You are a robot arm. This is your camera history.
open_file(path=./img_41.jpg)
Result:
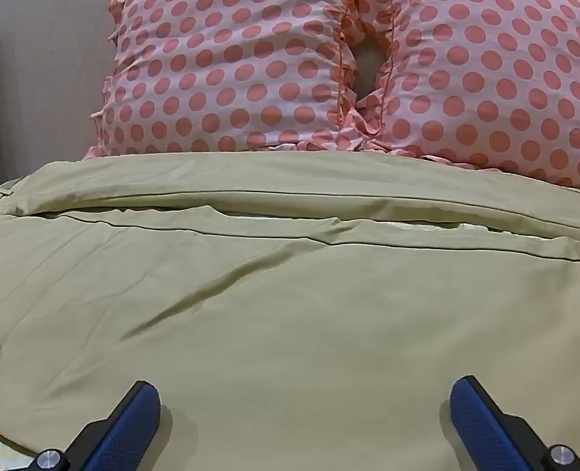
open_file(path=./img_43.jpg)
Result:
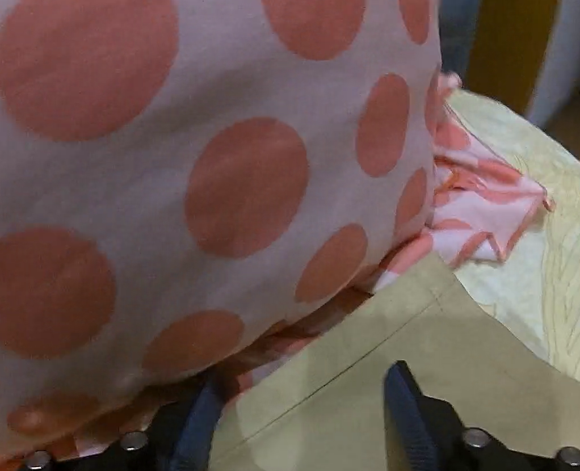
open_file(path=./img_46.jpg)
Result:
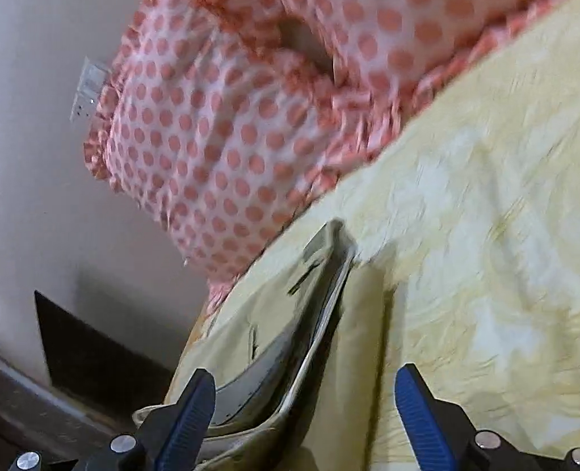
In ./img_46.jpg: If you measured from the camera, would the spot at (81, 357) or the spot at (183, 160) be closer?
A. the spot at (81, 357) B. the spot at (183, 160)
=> B.
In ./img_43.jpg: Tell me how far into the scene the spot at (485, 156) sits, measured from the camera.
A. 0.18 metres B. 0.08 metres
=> A.
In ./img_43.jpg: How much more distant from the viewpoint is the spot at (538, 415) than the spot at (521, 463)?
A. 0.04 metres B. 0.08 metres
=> A.
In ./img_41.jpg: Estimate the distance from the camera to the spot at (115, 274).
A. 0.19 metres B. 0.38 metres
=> A.
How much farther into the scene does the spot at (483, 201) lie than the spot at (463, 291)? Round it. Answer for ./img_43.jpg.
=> 0.03 metres
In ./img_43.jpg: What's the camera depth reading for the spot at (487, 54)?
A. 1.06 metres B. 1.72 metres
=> A.
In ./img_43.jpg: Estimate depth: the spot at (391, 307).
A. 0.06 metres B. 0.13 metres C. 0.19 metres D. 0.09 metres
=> B.
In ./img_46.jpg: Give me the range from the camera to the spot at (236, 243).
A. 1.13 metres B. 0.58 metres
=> B.
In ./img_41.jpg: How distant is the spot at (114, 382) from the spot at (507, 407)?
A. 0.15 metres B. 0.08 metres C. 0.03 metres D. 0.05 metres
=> A.
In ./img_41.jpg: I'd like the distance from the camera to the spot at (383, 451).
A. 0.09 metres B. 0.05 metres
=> A.
